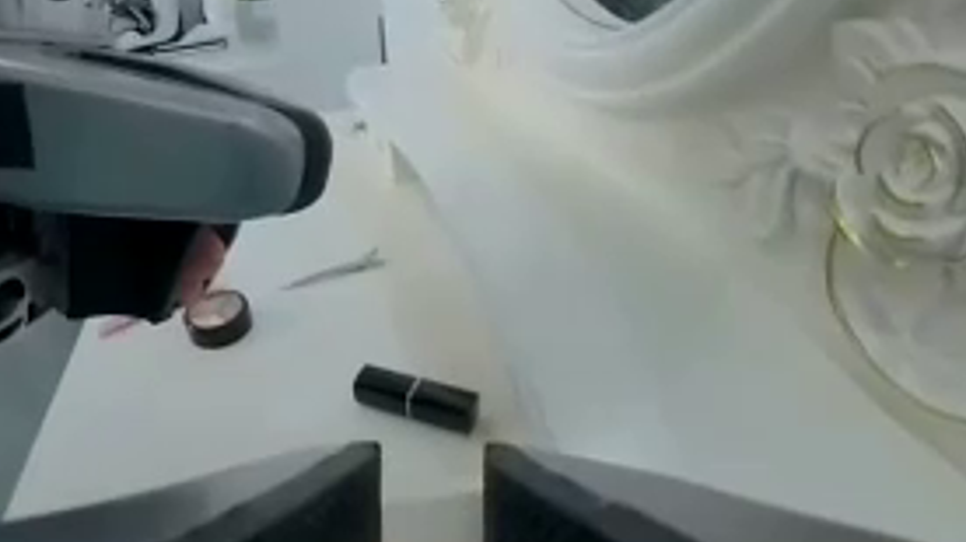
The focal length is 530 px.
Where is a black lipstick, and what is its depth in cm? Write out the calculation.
Position in the image: (414, 400)
Endpoints: (354, 383), (479, 416)
Apparent size = √((479 - 354)² + (416 - 383)²) = 129 px
Real size ≈ 7.6 cm
Depth = focal length × real size / apparent size = 530 × 7.6 / 129 = 31.2 cm
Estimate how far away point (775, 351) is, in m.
0.21
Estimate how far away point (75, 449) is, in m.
0.27
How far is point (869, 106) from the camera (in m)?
0.15
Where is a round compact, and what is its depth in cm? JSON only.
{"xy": [222, 319], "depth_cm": 35.9}
